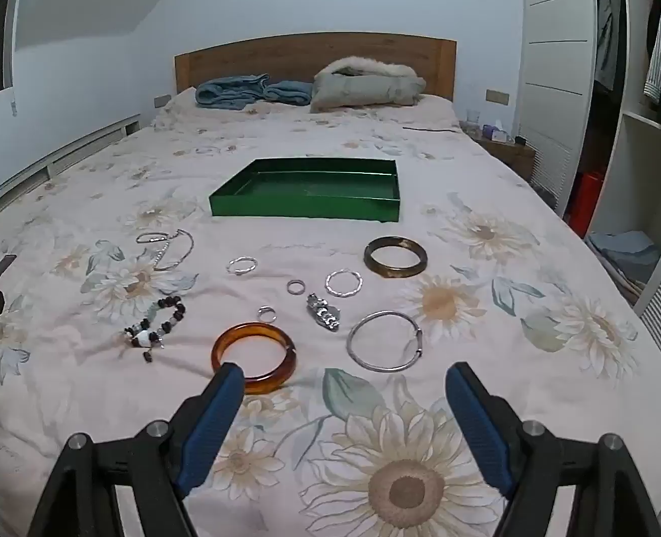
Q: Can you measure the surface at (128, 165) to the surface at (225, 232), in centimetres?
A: ~77.4cm
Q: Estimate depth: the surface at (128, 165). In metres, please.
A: ~0.869m
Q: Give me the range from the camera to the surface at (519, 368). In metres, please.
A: ~0.224m
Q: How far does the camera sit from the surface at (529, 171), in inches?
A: ~57.4in
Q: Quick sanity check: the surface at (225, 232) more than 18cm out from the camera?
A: Yes
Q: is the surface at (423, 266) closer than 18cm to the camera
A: No
